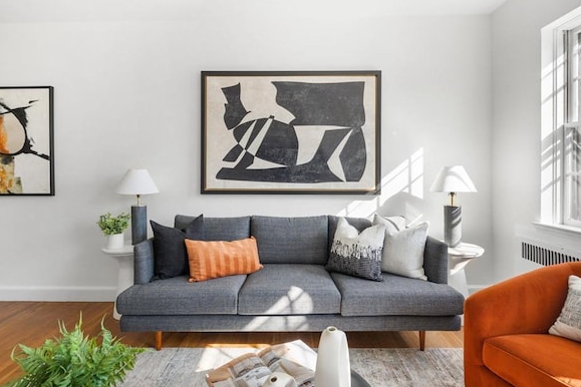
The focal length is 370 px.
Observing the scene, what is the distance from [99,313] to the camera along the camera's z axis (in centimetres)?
325

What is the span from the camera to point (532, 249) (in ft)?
9.63

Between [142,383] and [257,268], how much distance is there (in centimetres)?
109

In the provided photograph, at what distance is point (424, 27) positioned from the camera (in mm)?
3473

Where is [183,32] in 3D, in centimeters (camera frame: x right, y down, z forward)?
(-103, -155, 348)

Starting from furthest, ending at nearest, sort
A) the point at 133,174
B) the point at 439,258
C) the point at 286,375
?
the point at 133,174 → the point at 439,258 → the point at 286,375

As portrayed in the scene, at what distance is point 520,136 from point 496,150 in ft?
1.19

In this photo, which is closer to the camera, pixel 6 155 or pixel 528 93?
pixel 528 93

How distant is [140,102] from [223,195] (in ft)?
3.92

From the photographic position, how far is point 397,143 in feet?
11.5

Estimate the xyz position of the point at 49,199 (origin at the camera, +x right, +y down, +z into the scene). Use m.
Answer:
(-2.36, 0.05, 3.55)

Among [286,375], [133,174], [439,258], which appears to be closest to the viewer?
[286,375]

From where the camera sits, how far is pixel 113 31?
137 inches

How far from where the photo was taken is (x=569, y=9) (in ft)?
8.21

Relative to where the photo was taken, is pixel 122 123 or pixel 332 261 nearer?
pixel 332 261

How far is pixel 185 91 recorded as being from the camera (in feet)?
11.5

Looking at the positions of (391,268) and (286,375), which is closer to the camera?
(286,375)

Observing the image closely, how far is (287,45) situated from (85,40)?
1.95m

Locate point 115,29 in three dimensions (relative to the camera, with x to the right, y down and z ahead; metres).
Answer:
(-1.69, -1.58, 3.48)

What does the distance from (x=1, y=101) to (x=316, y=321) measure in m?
3.60

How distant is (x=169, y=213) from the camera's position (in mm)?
3531

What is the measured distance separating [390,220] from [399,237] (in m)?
0.32

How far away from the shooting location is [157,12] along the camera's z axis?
3313 millimetres
